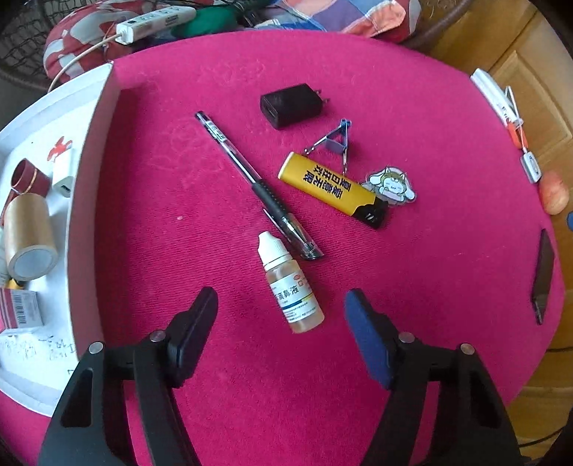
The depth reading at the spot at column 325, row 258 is 146 millimetres.
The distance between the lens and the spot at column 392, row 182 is 152 millimetres.
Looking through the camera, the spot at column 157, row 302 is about 123 millimetres away.
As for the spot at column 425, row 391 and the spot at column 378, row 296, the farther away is the spot at column 378, row 296.
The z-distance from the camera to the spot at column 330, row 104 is 184 millimetres.
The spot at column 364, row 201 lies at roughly 146 millimetres from the camera.
